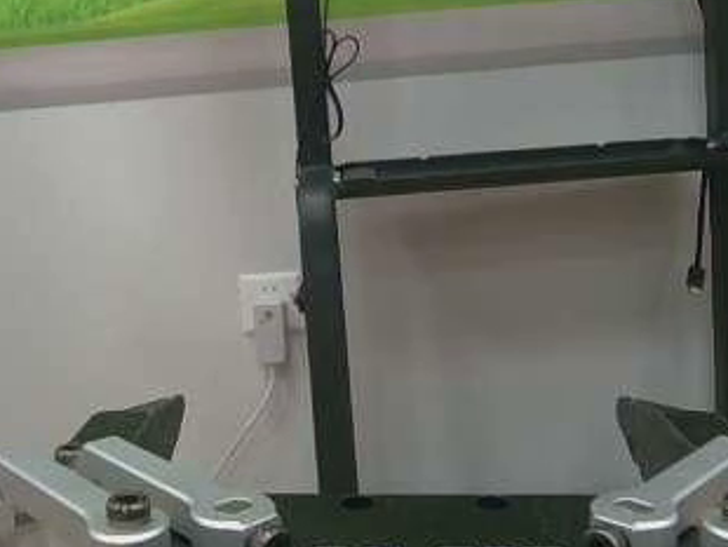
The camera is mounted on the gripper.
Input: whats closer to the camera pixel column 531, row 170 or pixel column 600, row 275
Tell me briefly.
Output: Pixel column 531, row 170 is nearer.
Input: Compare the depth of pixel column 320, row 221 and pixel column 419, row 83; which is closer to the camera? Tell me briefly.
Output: Pixel column 320, row 221 is in front.
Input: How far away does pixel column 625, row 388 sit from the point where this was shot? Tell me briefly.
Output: 4.3 feet or so.
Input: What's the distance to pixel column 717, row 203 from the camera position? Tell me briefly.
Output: 3.8 feet or so.
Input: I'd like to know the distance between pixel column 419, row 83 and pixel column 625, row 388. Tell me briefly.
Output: Roughly 1.7 feet.
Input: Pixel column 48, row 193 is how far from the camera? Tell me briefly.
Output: It's about 4.2 feet away.
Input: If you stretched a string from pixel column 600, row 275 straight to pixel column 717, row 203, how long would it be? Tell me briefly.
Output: Roughly 0.7 feet in a straight line.
